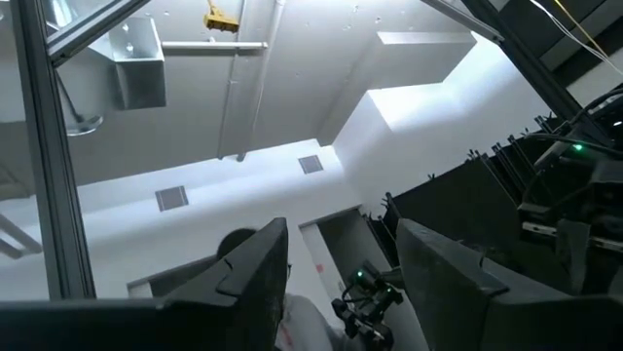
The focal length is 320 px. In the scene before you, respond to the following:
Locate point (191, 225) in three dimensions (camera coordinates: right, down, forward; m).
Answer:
(-1.298, 0.518, 3.225)

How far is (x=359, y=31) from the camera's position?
2.641m

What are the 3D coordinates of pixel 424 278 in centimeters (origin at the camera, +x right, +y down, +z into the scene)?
(2.9, 2.8, 8.4)

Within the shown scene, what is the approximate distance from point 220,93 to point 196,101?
8.68 inches

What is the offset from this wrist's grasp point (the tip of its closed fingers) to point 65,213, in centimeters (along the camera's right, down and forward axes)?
(-24.0, 1.6, 17.5)

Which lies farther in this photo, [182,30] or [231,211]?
[231,211]

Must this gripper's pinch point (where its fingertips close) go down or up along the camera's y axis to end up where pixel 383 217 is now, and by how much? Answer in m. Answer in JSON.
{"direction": "down", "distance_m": 0.380}

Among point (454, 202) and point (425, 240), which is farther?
point (454, 202)

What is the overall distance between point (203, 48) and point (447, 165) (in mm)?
2302

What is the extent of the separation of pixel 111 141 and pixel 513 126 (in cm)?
358.3

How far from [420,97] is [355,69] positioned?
0.791 metres

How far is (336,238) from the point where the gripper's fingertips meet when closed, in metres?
3.641

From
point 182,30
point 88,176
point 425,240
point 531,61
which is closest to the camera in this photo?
point 425,240

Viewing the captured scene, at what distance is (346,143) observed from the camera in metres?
3.810

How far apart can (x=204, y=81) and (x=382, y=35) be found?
5.129 ft

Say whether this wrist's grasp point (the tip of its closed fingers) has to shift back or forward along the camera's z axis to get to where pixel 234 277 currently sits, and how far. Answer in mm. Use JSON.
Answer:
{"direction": "back", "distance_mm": 44}

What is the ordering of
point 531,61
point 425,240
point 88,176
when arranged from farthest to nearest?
point 88,176
point 531,61
point 425,240

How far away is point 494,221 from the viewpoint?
7.714 feet

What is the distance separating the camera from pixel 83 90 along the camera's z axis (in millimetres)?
1606

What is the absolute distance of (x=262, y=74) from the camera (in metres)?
2.641

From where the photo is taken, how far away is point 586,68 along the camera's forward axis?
2907 mm

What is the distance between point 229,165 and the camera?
11.821 ft

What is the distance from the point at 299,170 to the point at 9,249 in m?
2.649

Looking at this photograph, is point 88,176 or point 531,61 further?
point 88,176

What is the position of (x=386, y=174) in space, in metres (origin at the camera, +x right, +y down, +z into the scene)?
(0.716, -0.012, 3.262)

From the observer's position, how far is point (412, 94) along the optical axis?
337.8 centimetres

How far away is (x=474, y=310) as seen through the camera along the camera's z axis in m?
0.063
